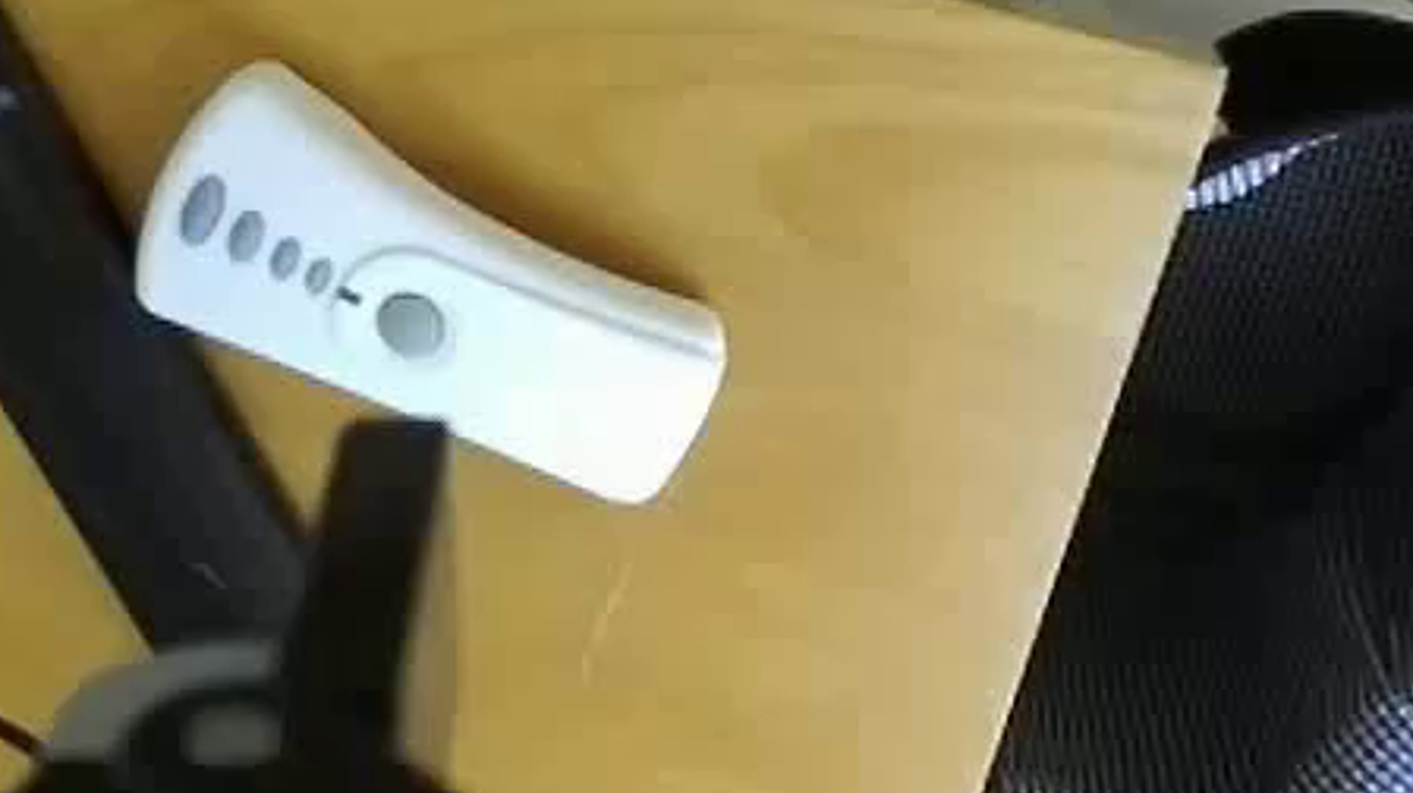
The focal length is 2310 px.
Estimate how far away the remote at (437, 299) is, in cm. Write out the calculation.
Real size ~ 13.1 cm
Endpoints: (165, 163), (697, 429)
Size in pixels = sqrt((697 - 165)**2 + (429 - 163)**2) = 595 px
Distance = focal length * real size / size in pixels = 2310 * 13.1 / 595 = 50.9 cm
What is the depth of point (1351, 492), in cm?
108.4
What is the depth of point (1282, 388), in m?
1.114
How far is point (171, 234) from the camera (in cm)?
50.9
